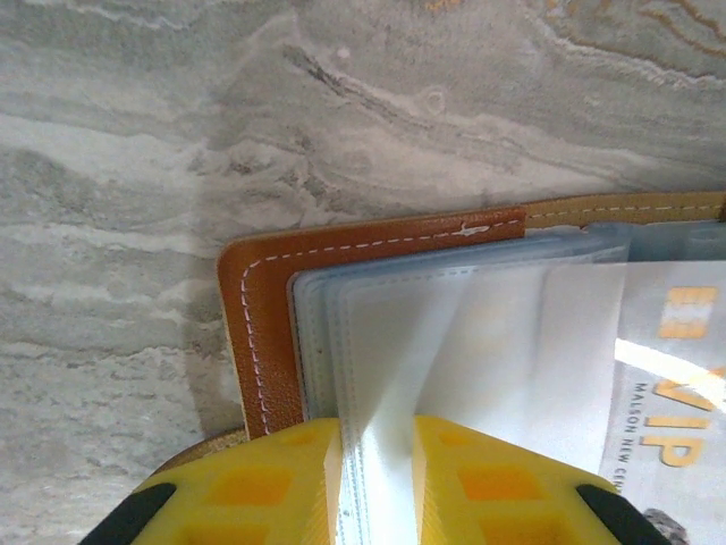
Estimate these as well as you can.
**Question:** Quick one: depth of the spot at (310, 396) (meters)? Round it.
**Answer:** 0.09 metres

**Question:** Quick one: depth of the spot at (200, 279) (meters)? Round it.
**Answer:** 0.08 metres

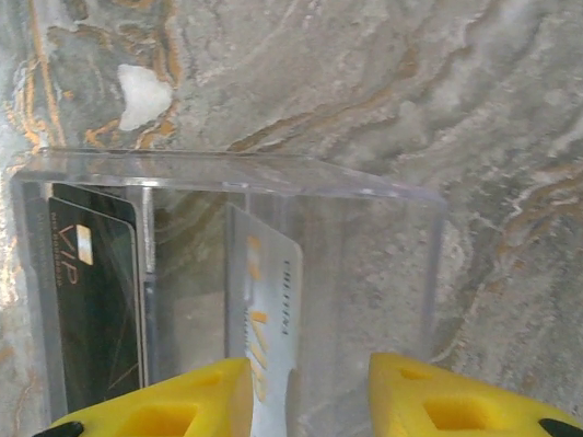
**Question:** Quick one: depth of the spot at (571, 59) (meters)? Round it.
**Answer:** 0.15 metres

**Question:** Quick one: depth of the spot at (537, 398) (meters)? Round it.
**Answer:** 0.18 metres

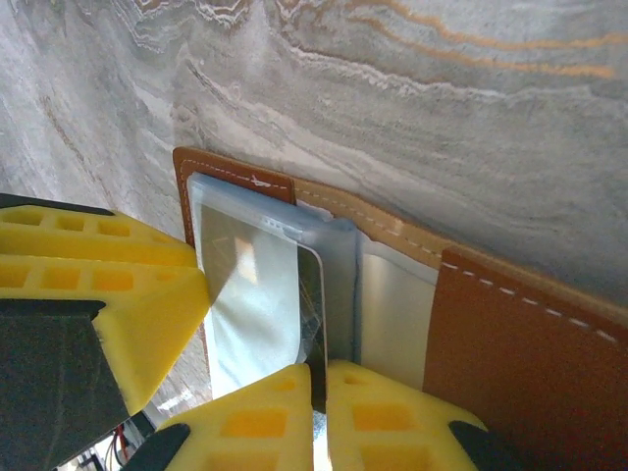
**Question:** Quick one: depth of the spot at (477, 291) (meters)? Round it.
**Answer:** 0.06 metres

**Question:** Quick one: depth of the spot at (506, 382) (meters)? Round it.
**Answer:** 0.06 metres

